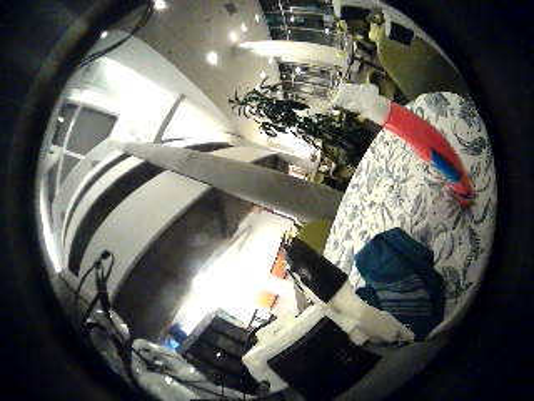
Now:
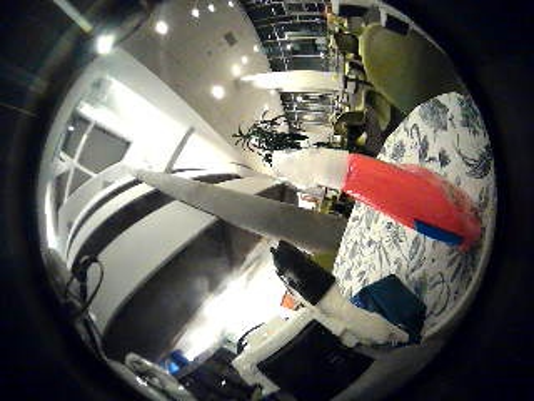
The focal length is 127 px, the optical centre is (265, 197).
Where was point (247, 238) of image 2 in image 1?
[240, 206]
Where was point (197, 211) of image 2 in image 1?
[190, 180]
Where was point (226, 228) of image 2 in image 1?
[219, 196]
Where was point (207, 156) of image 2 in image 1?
[197, 124]
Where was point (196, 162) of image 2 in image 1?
[185, 132]
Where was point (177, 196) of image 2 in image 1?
[168, 166]
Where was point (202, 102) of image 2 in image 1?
[196, 69]
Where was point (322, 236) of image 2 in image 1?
[318, 207]
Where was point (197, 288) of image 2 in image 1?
[192, 258]
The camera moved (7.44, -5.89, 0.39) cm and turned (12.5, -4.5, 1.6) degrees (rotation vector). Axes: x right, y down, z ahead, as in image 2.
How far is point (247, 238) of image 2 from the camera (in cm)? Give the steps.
Same point in image 1: (240, 206)
Lens distortion: small
With the camera's turn undone = (240, 206) rotated by (-12.5, 4.5, -1.6) degrees = (250, 235)
Shift in x = 250 - 247 = 3 px, too small to triangulate
Depth by eye: about 314.0 cm
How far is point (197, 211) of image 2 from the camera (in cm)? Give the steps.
Same point in image 1: (190, 180)
Lens distortion: too large to triangulate
Depth by eye: about 237.6 cm
